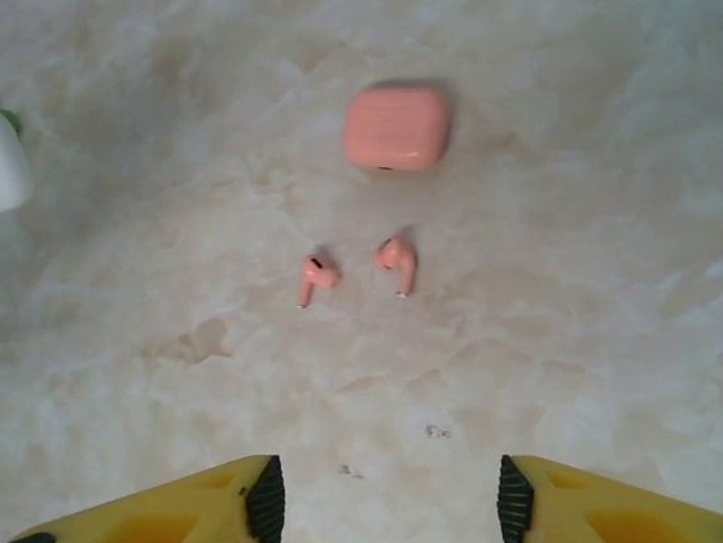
<question>Which vertical direction in the image leads the gripper away from the pink case @ (x=395, y=126)?
Options: down | up</question>
<answer>down</answer>
<question>Is the pink earbud @ (x=395, y=253) located at a straight-line distance of at most 34cm from the gripper's fingertips?
Options: Yes | No</question>
<answer>Yes</answer>
